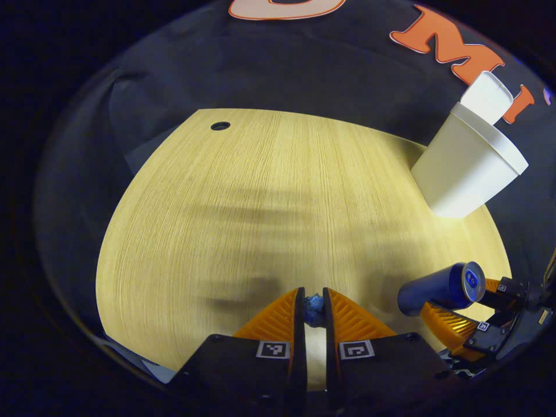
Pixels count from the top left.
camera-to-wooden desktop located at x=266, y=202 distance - 0.297m
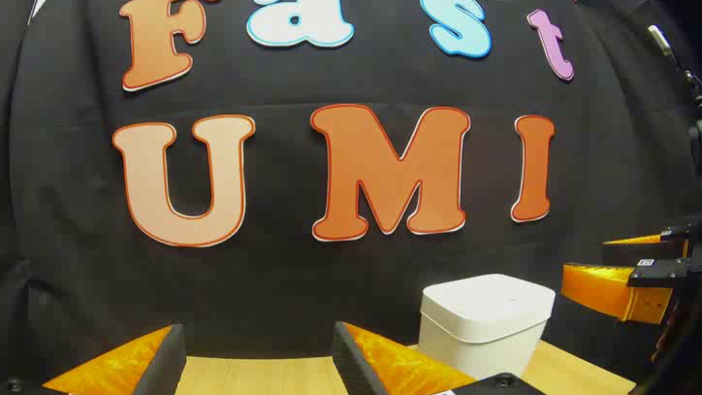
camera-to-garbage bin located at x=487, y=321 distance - 0.385m
